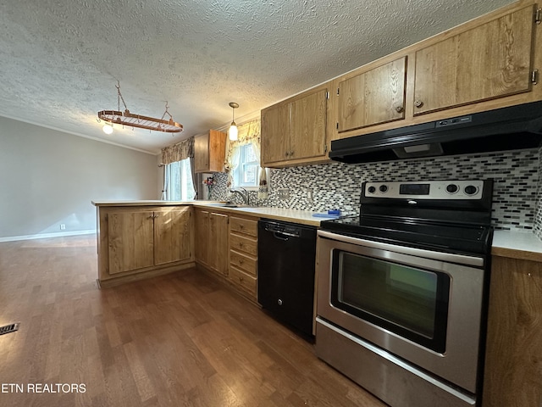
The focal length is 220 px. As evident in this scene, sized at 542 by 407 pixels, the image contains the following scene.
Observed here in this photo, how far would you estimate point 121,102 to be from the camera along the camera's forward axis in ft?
10.7

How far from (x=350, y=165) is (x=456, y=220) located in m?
0.87

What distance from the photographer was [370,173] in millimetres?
1797

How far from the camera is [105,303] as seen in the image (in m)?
2.10

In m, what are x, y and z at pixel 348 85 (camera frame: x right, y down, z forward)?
(0.57, -0.88, 1.60)

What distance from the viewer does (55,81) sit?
2.83 metres

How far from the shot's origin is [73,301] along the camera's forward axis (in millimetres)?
2117

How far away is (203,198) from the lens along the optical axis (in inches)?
163

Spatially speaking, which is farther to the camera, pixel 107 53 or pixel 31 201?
pixel 31 201

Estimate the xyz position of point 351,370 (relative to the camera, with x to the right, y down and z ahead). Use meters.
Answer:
(0.47, 0.97, 1.26)

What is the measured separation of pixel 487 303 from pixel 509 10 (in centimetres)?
135

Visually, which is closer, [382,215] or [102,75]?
[382,215]

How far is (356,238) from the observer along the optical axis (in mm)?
1219

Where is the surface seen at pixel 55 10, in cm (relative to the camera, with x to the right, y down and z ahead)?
(-158, -141, 159)

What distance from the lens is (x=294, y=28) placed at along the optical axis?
4.86 feet

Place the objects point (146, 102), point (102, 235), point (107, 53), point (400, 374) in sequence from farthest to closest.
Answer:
point (146, 102) > point (102, 235) > point (107, 53) > point (400, 374)

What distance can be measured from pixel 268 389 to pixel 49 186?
6586 millimetres

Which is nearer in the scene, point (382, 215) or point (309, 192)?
point (382, 215)

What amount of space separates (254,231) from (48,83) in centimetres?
352

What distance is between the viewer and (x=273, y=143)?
7.25 ft

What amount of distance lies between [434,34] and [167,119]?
3547 millimetres

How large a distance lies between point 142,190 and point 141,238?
446 cm

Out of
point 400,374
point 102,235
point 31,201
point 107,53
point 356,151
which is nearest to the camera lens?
point 400,374
